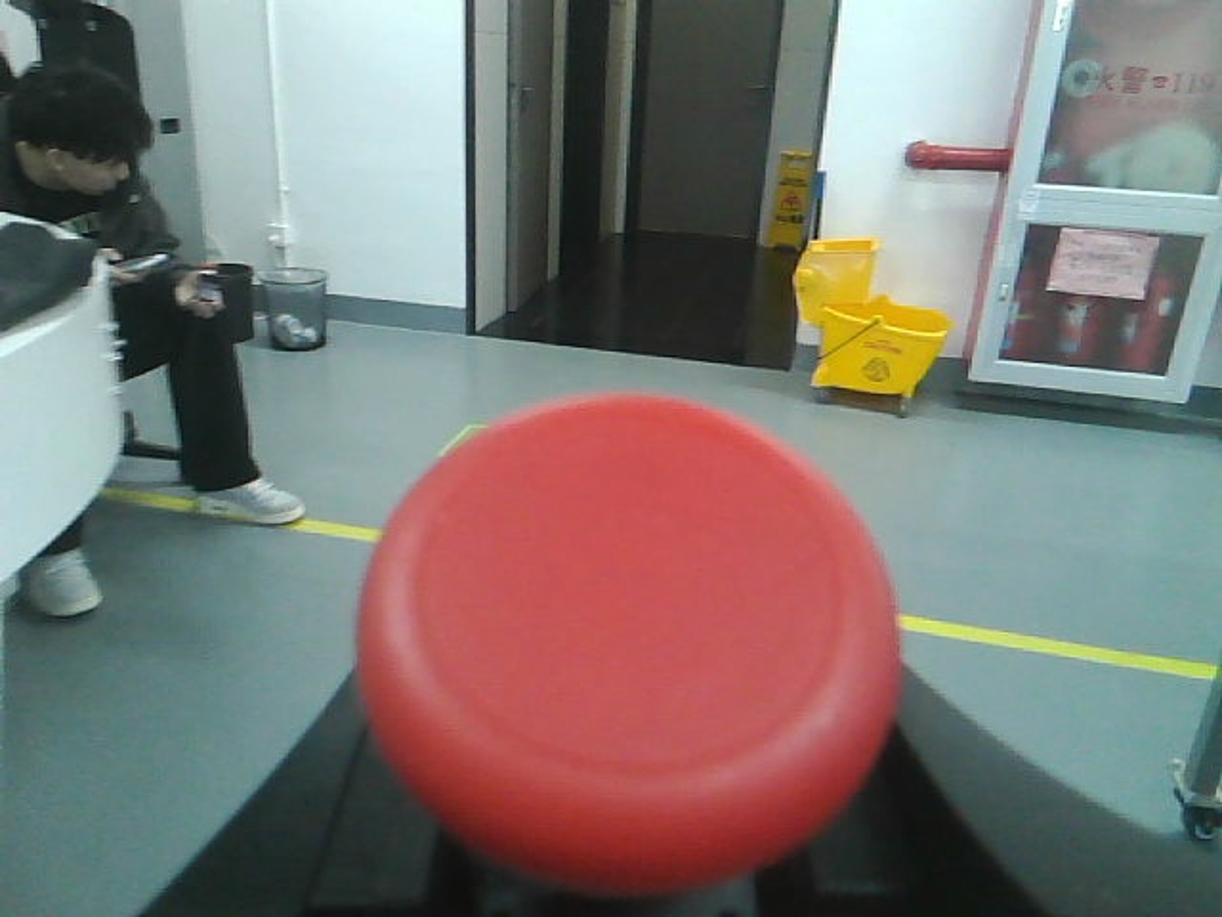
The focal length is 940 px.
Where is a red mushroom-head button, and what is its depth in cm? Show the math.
Pixel: (631, 633)
Edge pixels: (358, 643), (898, 643)
Size in pixels = 898 - 358 = 540 px
Actual size: about 4.1 cm
Depth = focal length * actual size / size in pixels = 940 * 4.1 / 540 = 7.1 cm
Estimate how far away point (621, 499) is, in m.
0.080
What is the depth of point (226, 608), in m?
1.953
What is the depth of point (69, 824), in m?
1.411
